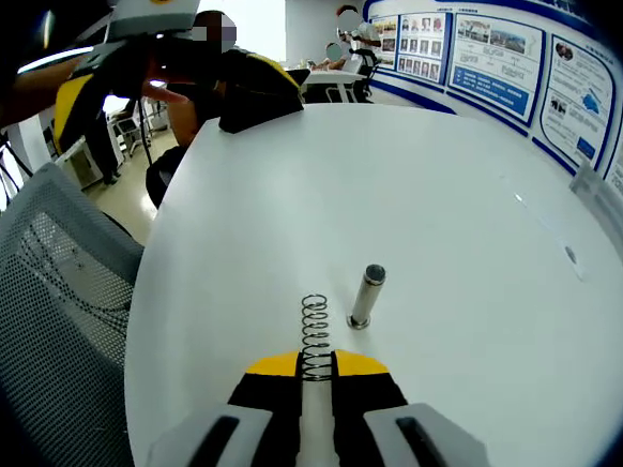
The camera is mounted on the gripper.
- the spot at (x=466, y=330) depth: 13.4 cm.
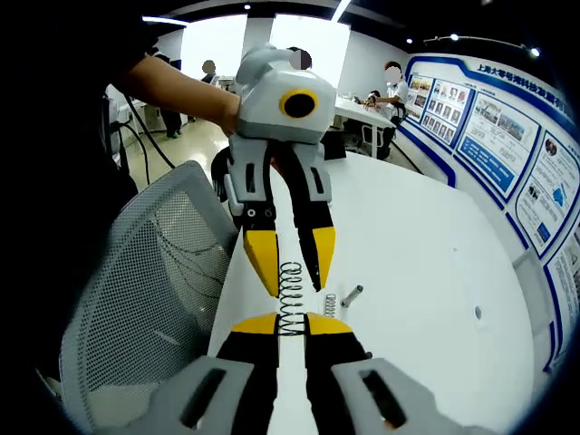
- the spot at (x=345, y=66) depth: 304.2 cm.
